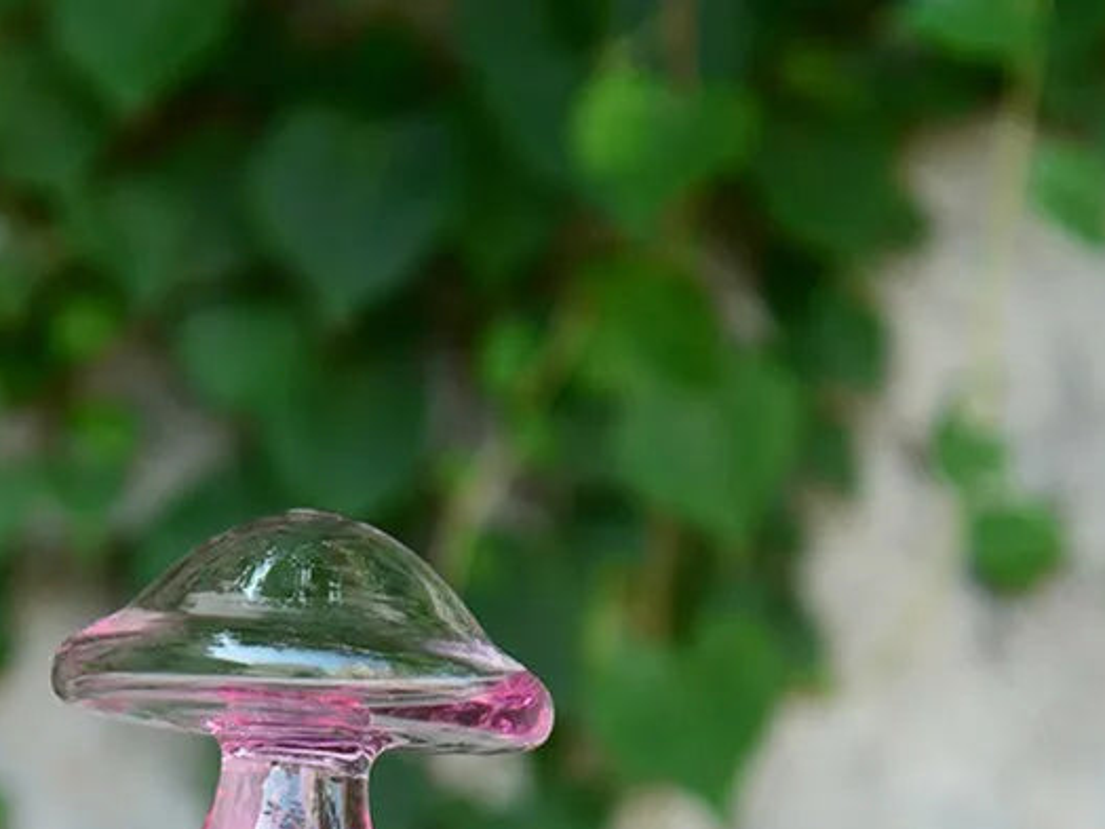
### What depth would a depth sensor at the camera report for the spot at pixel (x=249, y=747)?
~20.0 in

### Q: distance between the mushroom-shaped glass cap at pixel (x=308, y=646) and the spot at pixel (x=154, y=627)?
~0.9 in

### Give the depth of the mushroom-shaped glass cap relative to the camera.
~19.2 in

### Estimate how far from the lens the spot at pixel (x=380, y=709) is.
~19.6 in

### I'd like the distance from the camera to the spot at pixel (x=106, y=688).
~19.9 in

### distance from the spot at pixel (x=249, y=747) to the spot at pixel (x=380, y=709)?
~0.9 in

